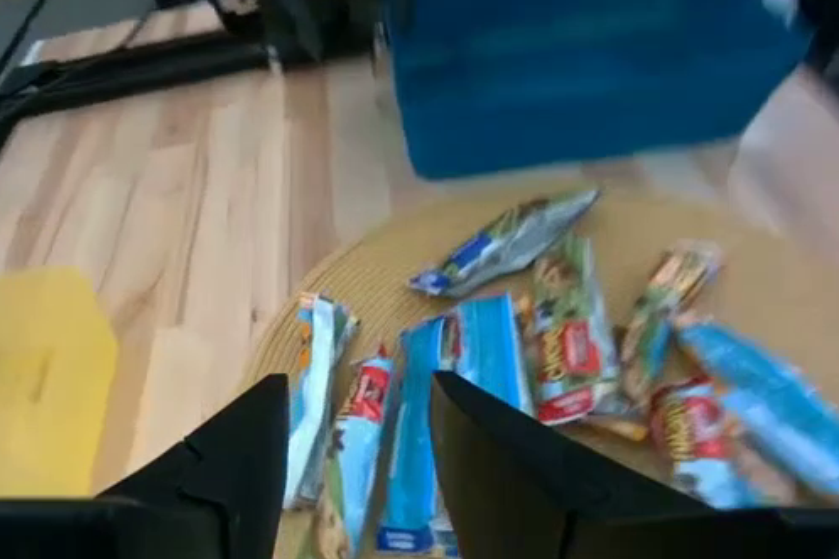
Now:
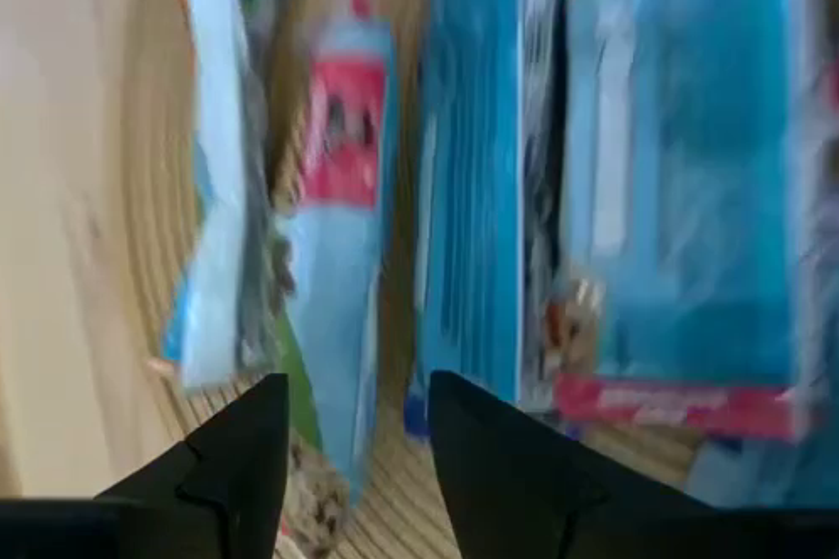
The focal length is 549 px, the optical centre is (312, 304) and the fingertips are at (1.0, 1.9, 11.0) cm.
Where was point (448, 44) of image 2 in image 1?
[413, 372]
